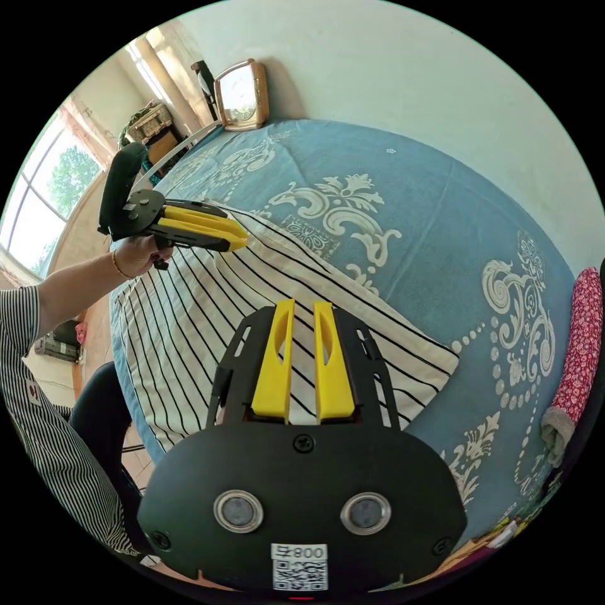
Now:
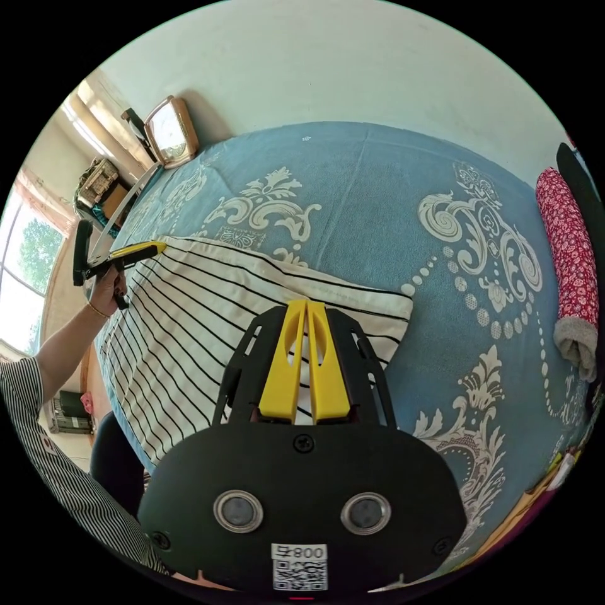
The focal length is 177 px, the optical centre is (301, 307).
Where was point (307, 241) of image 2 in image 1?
[382, 268]
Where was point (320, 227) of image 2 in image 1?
[397, 257]
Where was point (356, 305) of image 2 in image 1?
[414, 351]
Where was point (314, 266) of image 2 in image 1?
[384, 297]
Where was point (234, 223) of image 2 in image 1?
[306, 217]
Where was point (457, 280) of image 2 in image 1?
[493, 349]
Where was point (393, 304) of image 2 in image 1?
[444, 359]
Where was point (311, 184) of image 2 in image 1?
[393, 205]
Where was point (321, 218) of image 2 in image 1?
[399, 248]
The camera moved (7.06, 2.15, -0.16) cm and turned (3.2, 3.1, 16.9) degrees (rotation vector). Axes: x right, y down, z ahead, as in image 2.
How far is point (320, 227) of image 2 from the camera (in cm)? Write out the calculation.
Match in image 1: (397, 257)
Lens distortion: too large to triangulate
Depth: about 23.3 cm
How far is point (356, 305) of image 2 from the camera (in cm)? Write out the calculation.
Match in image 1: (414, 351)
Lens distortion: too large to triangulate
Depth: about 17.9 cm
